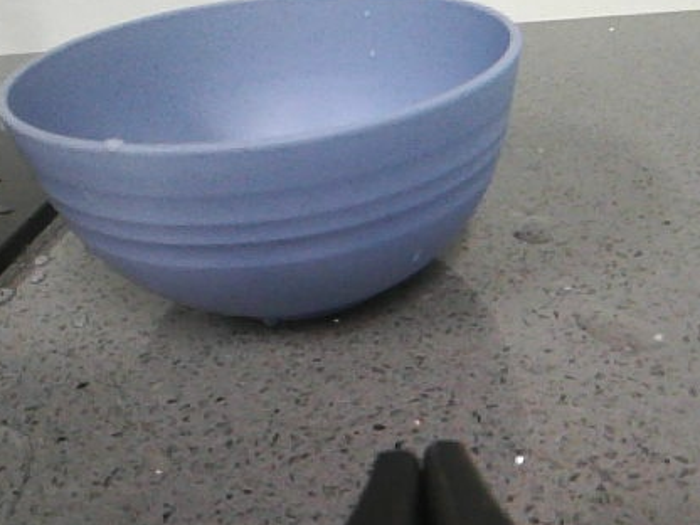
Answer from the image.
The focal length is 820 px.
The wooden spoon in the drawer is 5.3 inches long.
What is the distance between the camera and the surface at column 5, row 369? The surface at column 5, row 369 is at a depth of 253 millimeters.
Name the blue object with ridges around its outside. A bowl
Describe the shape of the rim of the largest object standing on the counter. The rim is round, appearing as an oval from this angle.
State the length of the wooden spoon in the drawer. The wooden spoon in the drawer is 5.3 inches long.
Which has the lower depth value, the bowl at column 265, row 150 or the surface at column 317, row 125? Between the bowl at column 265, row 150 and the surface at column 317, row 125, the one closer to the camera is the bowl at column 265, row 150.
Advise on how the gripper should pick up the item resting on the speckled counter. Grip it by the rim with one finger inside and one outside, then lift it gently and keep it level.
